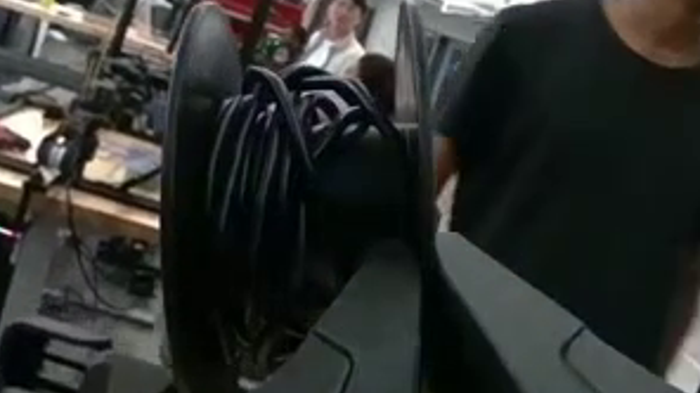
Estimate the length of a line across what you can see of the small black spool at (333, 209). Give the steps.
Actual size: about 4.0 cm
Opposite edges: (161, 209), (433, 209)
Apparent size = 433 - 161 = 272 px
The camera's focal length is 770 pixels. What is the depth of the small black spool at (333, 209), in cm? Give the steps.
Depth = focal length * actual size / apparent size = 770 * 4.0 / 272 = 11.3 cm
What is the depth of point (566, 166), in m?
1.068
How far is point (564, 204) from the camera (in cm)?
106.9
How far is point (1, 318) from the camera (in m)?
2.241
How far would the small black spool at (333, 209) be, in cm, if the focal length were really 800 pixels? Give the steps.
Depth = focal length * actual size / apparent size = 800 * 4.0 / 272 = 11.8 cm
